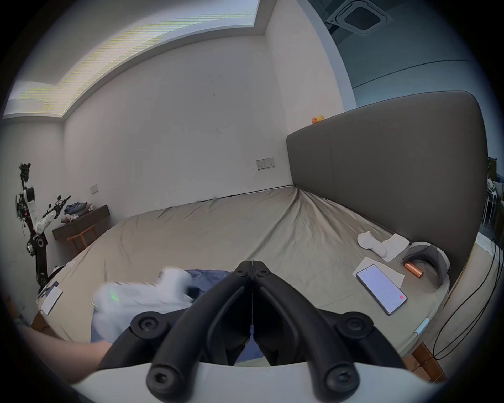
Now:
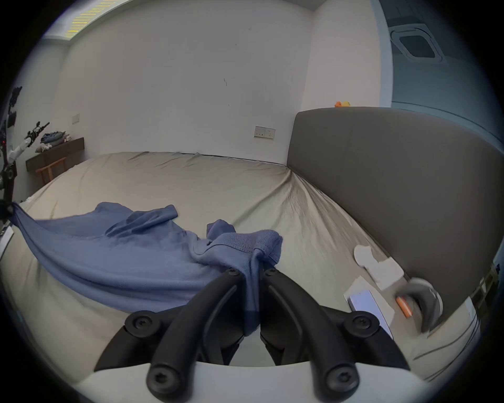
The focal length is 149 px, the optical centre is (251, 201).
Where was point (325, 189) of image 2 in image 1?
[328, 195]
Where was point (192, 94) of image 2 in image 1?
[194, 149]
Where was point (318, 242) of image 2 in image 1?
[326, 241]
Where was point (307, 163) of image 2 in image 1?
[308, 178]
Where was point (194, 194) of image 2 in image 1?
[224, 233]
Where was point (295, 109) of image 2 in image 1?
[283, 133]
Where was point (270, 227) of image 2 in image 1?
[287, 242]
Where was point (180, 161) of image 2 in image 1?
[203, 209]
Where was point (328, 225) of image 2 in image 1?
[334, 225]
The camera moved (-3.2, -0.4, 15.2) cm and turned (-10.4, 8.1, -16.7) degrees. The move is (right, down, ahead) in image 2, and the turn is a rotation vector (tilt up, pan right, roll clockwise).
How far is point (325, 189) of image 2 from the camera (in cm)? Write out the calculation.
Same point in image 1: (328, 195)
Lens distortion: too large to triangulate
Depth by eye ≈ 75.9 cm
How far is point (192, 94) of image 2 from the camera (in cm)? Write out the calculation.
Same point in image 1: (194, 149)
Lens distortion: too large to triangulate
Depth by eye ≈ 95.2 cm
